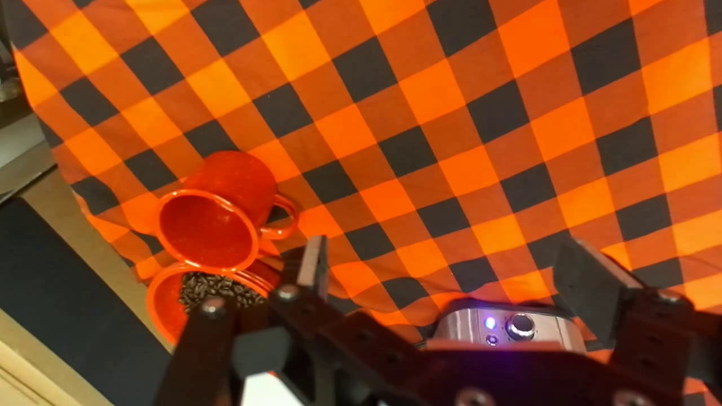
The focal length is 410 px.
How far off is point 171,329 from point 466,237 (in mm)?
362

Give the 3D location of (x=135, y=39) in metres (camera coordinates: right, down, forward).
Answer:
(-0.186, -0.134, 0.338)

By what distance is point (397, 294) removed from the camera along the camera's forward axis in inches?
18.38

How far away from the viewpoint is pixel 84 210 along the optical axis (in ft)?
1.540

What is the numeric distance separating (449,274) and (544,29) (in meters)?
0.250

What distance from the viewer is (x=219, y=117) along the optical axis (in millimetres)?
368

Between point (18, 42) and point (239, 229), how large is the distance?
245 millimetres

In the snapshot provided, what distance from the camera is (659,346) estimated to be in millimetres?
90

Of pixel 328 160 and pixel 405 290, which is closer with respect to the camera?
pixel 328 160

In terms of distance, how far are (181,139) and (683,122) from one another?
42.0 cm

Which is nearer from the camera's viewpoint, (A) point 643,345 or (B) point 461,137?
(A) point 643,345

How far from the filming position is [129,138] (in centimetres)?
39.9

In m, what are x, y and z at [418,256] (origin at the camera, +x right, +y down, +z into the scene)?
(0.058, 0.055, 0.430)

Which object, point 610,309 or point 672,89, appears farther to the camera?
point 672,89

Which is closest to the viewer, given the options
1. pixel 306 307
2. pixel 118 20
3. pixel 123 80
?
pixel 306 307

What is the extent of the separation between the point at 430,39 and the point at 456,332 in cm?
29.5

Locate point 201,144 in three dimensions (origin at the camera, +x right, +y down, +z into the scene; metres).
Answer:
(-0.152, -0.056, 0.390)

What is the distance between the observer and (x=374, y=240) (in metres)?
0.426

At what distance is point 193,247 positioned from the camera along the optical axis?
382mm

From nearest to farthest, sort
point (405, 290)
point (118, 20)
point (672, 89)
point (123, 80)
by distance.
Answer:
point (672, 89), point (118, 20), point (123, 80), point (405, 290)

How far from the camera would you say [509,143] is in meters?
0.343

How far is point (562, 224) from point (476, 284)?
0.360ft

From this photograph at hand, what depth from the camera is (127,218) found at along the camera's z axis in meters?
0.465
